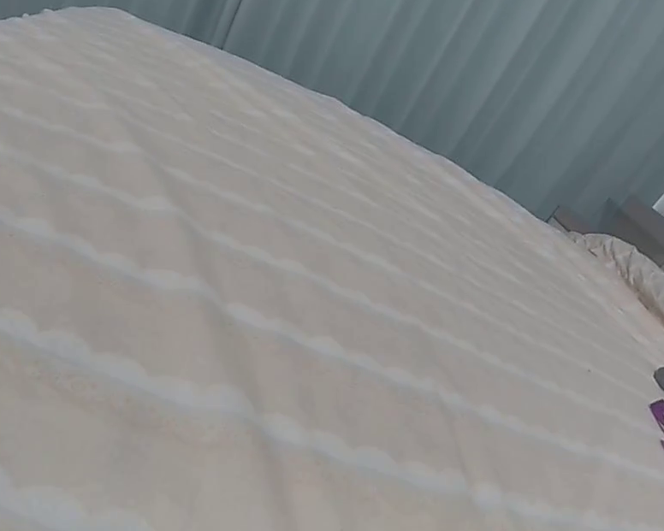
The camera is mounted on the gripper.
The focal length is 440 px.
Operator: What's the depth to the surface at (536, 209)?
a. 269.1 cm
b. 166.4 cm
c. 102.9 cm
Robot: b. 166.4 cm
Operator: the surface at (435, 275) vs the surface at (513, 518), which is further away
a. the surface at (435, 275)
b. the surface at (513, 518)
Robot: a. the surface at (435, 275)
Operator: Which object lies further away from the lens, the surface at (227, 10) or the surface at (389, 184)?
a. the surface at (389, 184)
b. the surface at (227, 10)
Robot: b. the surface at (227, 10)
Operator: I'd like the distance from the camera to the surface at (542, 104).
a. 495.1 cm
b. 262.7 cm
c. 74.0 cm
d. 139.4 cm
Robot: d. 139.4 cm
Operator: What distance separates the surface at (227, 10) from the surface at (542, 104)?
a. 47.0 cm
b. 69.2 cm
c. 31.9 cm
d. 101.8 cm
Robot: d. 101.8 cm
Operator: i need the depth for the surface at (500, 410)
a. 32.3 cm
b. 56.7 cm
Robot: a. 32.3 cm
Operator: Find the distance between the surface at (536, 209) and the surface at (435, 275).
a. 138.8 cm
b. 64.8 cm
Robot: a. 138.8 cm
